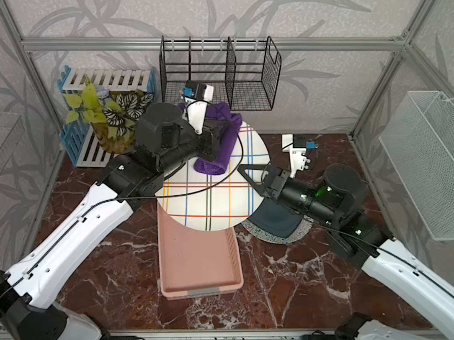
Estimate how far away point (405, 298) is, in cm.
47.9
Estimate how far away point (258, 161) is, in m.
0.640
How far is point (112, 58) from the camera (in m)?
1.016
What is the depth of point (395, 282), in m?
0.482
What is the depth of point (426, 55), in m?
0.906
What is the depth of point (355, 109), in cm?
118.7
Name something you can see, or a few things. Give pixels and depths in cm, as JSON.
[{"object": "aluminium frame", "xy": [217, 43], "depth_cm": 93.8}]
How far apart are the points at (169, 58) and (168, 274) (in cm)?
68.0
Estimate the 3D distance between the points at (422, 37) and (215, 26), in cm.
61.6
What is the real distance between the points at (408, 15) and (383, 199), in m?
0.598
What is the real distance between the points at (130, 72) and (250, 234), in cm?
66.2
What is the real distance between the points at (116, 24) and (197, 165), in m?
0.561
